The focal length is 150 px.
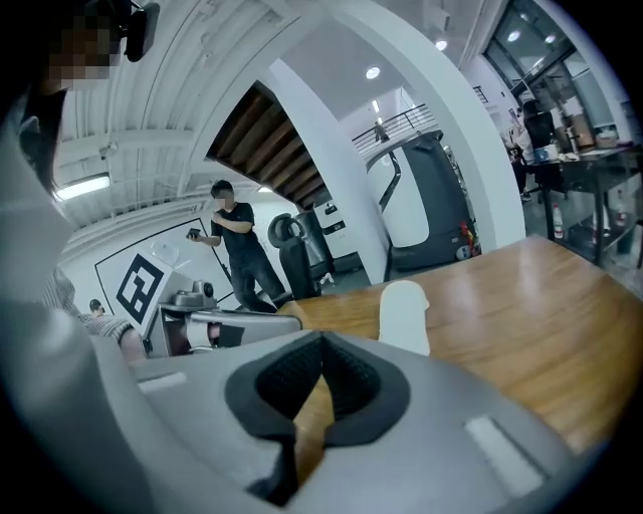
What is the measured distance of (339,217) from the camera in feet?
5.842

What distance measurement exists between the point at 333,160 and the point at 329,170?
26.9 centimetres

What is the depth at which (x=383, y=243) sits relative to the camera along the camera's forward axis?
163.5 cm

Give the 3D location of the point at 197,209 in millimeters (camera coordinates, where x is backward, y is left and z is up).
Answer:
(-2481, 2538, 933)

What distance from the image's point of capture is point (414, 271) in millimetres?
1201

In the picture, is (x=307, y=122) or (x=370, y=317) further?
(x=307, y=122)

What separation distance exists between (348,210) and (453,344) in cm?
104.6

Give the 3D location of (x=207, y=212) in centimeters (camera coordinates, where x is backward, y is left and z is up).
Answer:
(-268.8, 244.0, 91.1)

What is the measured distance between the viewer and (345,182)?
1261 mm

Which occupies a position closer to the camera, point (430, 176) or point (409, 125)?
point (430, 176)

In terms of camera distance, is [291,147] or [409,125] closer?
[291,147]

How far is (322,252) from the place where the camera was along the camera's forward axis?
2292mm

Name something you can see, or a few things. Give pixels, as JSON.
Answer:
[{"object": "table", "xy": [532, 302]}]

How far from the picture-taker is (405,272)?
1.265 m

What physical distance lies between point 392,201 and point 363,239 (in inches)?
15.88

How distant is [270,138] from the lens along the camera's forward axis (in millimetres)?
1766

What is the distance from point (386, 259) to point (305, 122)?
1512 millimetres

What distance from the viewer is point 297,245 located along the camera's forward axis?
2.548 ft
